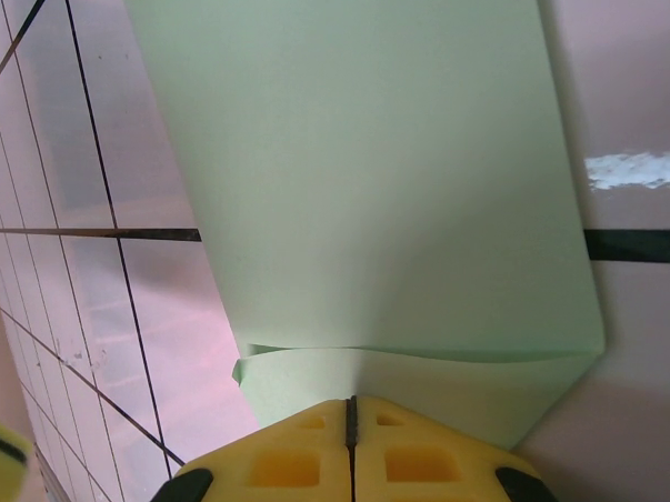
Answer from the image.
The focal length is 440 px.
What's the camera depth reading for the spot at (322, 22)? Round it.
0.08 m

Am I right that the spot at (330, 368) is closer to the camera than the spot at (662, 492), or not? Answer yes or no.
No

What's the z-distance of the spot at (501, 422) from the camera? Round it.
0.07 m

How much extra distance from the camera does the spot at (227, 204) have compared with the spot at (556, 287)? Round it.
0.06 m

